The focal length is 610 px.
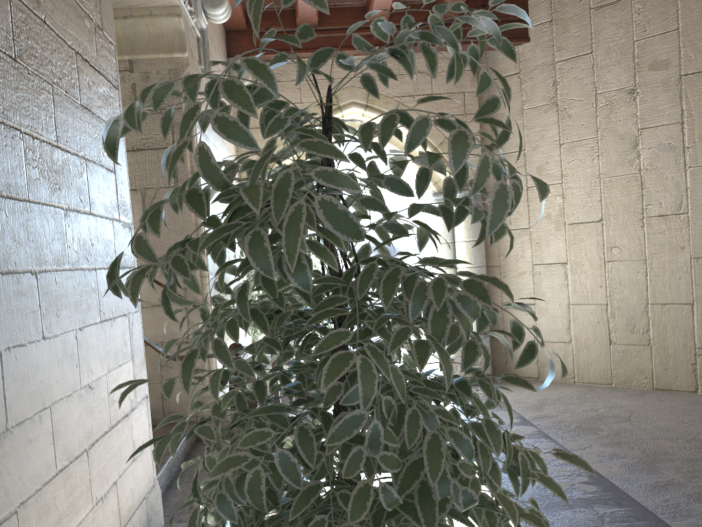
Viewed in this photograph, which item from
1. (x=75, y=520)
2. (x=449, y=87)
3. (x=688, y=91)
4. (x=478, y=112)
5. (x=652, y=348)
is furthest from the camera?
(x=449, y=87)

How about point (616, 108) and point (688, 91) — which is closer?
point (688, 91)

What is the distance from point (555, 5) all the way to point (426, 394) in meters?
5.14

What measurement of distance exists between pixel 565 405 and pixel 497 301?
135 centimetres

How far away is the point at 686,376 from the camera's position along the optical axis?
4.63m

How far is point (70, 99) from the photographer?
1453mm

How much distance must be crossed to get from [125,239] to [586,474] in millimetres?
2577

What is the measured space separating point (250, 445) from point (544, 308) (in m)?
4.86

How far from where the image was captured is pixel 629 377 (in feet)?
16.1

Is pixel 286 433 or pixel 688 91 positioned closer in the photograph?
pixel 286 433

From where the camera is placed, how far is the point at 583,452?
11.5ft

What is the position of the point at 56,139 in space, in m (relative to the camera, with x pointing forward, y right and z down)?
(1.35, -0.66, -0.34)

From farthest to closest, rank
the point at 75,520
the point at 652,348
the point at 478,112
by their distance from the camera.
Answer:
the point at 652,348
the point at 75,520
the point at 478,112

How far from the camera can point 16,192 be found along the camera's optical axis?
1.14 meters

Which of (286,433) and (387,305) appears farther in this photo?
(286,433)

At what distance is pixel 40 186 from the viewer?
4.11 feet

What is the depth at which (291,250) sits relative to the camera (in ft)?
2.29

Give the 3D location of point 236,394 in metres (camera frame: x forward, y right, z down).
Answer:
(0.95, -0.18, 0.16)

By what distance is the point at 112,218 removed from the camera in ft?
5.57

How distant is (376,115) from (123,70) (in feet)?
8.46

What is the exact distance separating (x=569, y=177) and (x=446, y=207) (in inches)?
177

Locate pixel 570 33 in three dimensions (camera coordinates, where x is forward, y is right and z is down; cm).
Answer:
(496, 179, -210)

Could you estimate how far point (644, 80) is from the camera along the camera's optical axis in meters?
4.64
